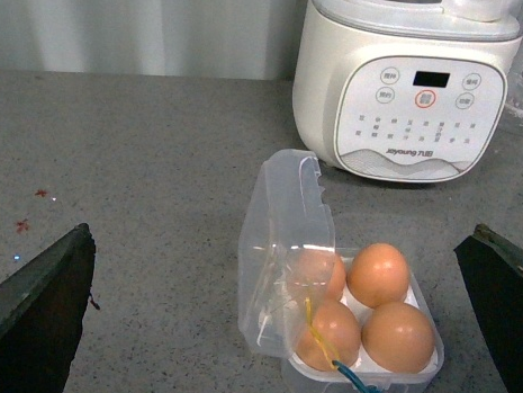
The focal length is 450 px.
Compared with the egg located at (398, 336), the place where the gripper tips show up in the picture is higher.
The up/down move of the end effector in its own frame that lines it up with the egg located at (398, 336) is 0.170 m down.
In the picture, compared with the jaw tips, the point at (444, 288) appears lower.
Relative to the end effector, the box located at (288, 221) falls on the right.
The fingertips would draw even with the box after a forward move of 0.104 m.
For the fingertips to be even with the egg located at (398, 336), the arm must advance 0.103 m.
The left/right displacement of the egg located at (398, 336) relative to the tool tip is 0.092 m right.
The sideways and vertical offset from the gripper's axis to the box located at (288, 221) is 0.018 m right and 0.079 m down.
